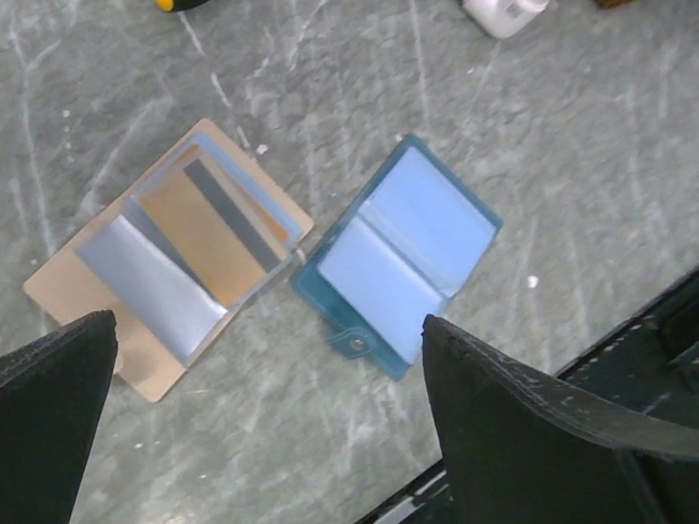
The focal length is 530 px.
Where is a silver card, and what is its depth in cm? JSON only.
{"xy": [144, 278], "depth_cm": 32.5}
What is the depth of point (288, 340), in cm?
35.7
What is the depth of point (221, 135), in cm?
35.6
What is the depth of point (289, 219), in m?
0.360
